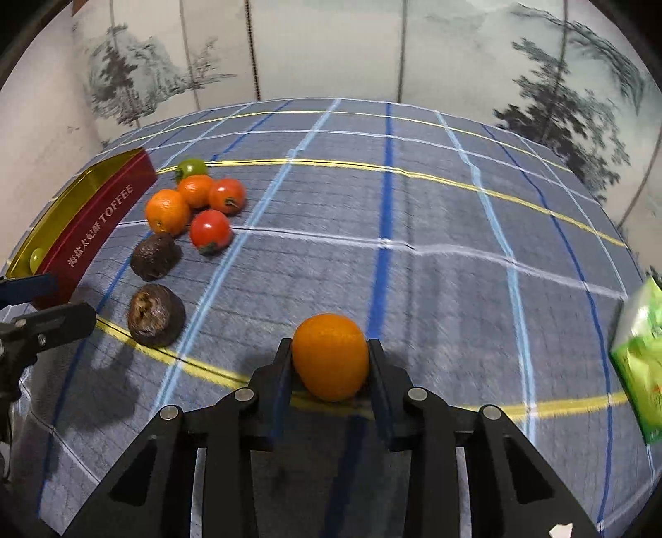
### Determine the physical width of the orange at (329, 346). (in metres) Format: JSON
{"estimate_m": 0.031}

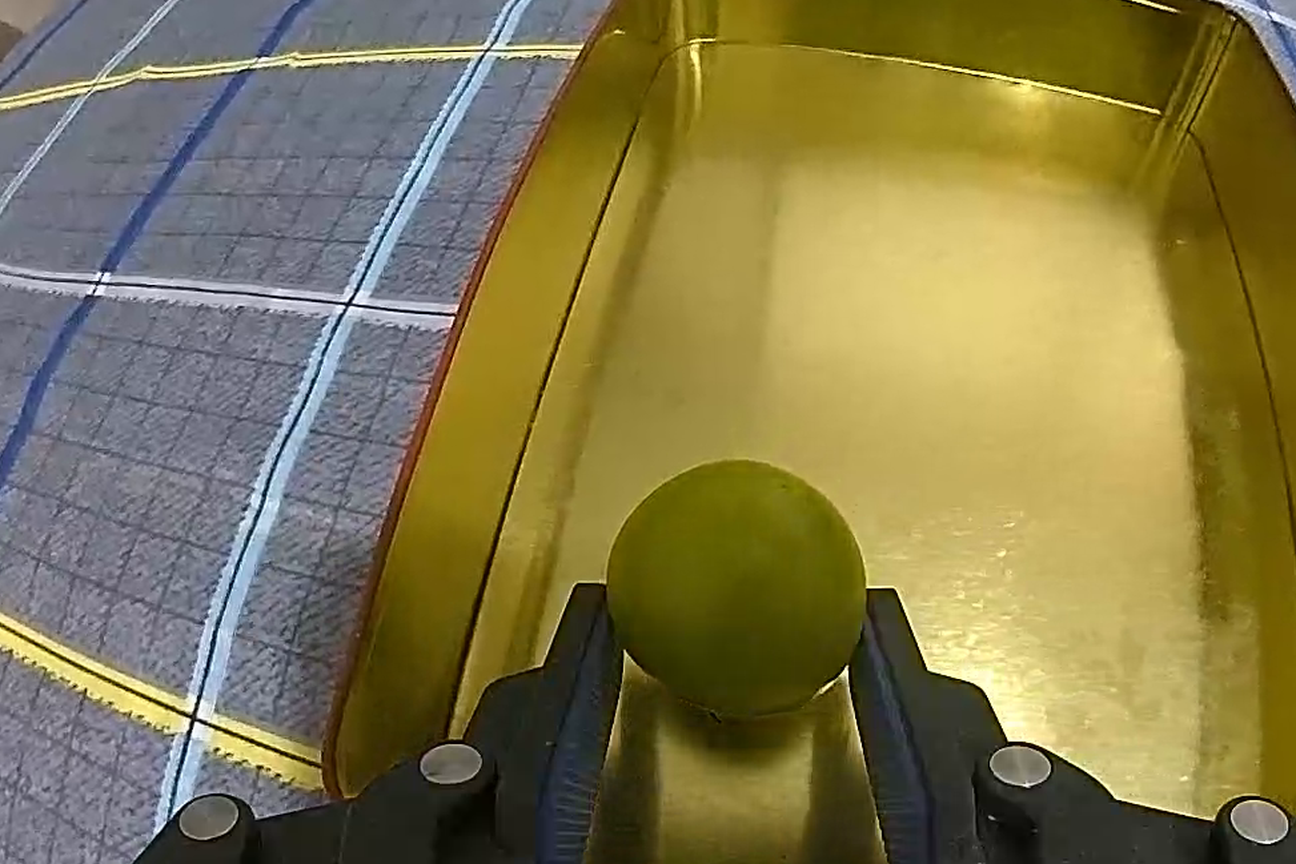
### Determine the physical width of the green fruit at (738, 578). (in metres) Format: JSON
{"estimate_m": 0.035}

